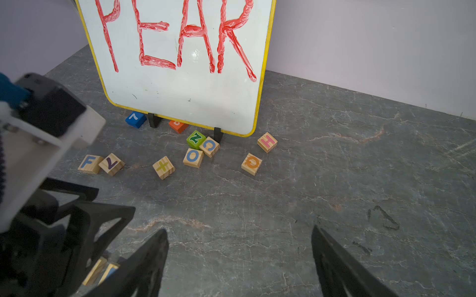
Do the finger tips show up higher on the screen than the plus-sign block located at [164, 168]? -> No.
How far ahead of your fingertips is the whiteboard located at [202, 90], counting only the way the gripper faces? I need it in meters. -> 0.261 meters.
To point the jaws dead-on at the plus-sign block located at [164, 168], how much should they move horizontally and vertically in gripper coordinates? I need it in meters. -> Move the gripper 0.142 meters to the left and 0.089 meters down.
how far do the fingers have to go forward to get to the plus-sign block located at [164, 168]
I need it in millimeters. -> Approximately 198 millimeters.
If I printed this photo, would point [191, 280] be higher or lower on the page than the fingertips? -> In the photo, point [191, 280] appears lower than the fingertips.
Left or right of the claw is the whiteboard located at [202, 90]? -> My answer: left.
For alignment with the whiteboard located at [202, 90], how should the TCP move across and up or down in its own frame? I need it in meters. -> The sideways and vertical offset from the gripper's axis to the whiteboard located at [202, 90] is 0.071 meters to the left and 0.034 meters up.
